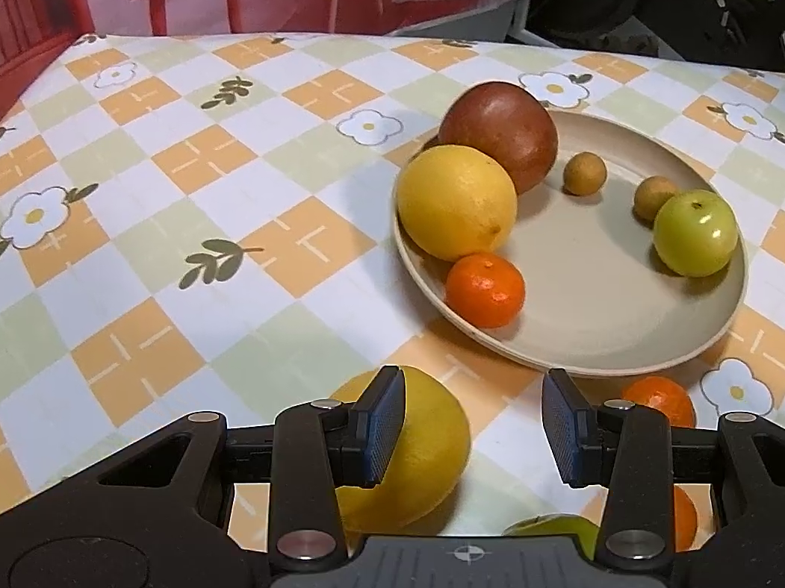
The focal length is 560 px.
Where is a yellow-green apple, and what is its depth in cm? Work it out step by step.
Pixel: (697, 233)
Edges: (691, 189), (700, 278)
Span in pixels = sqrt((700 - 691)^2 + (278 - 189)^2) = 89 px
True span: about 4.7 cm
Depth = focal length * true span / span in pixels = 560 * 4.7 / 89 = 29.6 cm
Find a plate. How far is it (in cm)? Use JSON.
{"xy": [632, 342], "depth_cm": 26.5}
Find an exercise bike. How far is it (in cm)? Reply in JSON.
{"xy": [737, 20], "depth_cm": 107.4}
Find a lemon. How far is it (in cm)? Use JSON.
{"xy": [423, 454], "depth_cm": 17.5}
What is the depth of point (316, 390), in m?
0.234
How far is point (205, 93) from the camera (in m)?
0.379
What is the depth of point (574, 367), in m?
0.225
